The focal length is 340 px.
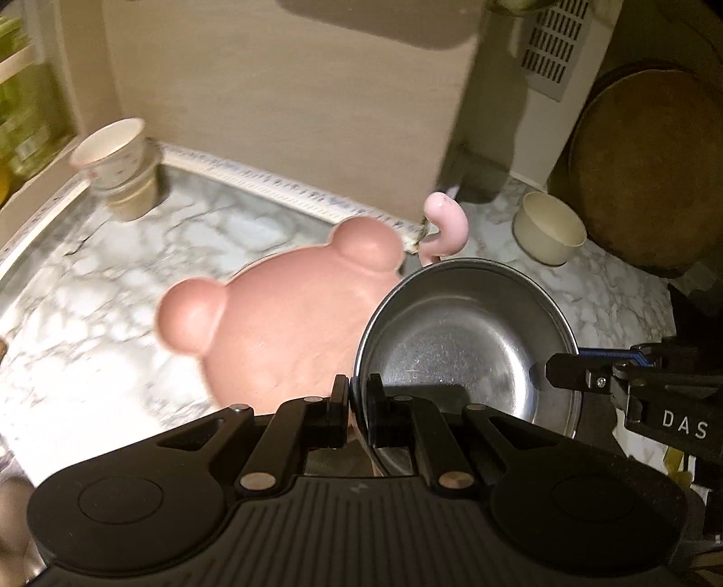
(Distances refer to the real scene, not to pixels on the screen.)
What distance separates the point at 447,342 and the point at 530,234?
329mm

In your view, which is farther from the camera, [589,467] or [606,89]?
[606,89]

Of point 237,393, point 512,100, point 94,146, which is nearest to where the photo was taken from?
point 237,393

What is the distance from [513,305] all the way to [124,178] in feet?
1.491

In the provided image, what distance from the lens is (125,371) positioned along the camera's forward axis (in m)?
0.284

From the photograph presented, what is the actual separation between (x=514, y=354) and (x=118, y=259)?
0.454m

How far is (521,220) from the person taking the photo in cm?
42.9

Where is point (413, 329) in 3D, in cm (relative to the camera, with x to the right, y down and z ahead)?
(2.8, 1.5, 16.8)

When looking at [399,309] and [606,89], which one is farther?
[606,89]

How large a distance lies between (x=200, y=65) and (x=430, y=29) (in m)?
0.251

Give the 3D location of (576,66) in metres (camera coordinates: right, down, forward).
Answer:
(0.290, -0.310, 0.296)

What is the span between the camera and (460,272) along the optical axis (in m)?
0.159

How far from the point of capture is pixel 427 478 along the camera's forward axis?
0.061 meters

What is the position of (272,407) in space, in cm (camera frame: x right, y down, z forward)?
(-7.0, 8.9, 26.2)

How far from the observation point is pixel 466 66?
195 millimetres

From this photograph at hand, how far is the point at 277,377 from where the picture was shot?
0.912ft

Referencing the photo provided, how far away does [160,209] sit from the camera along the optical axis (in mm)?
421

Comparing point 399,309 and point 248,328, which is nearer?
point 399,309

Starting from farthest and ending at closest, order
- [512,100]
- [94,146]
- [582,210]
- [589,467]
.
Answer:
[582,210]
[512,100]
[94,146]
[589,467]

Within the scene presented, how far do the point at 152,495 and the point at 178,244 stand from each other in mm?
403

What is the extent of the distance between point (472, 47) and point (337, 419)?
248 mm

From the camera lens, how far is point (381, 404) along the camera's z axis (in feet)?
0.366

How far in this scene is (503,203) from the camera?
0.503 meters
